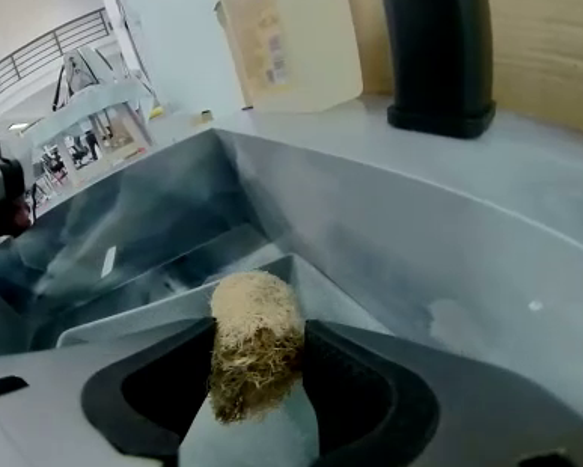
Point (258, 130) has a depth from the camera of sixteen centimetres.
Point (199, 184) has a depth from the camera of twenty-four centimetres.
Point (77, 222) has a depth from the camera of eighteen centimetres.
